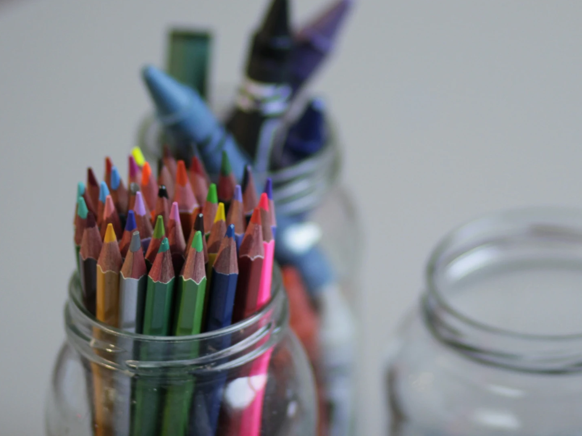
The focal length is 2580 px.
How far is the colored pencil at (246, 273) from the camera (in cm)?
72.9
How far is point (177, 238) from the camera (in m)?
0.722
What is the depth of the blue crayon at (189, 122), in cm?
78.4
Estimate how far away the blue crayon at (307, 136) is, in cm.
82.5
